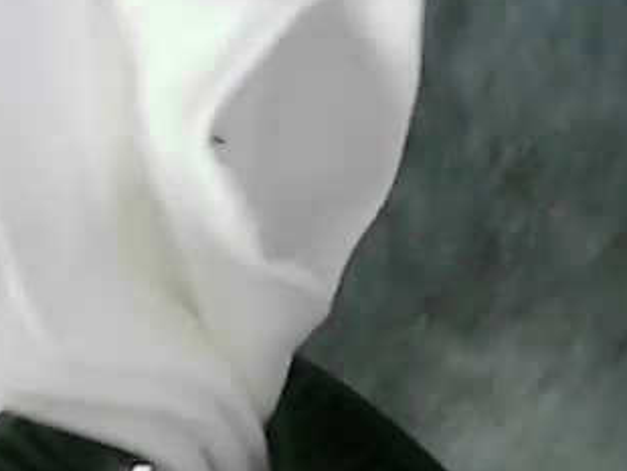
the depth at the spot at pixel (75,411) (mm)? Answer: 112 millimeters.
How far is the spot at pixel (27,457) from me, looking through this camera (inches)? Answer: 4.0 inches.
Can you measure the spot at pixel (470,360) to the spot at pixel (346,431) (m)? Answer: 0.024 meters.
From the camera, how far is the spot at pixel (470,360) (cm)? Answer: 12.5 centimeters.
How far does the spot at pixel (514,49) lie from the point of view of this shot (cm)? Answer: 10.6 centimeters.
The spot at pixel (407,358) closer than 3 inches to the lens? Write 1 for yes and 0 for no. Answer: 0
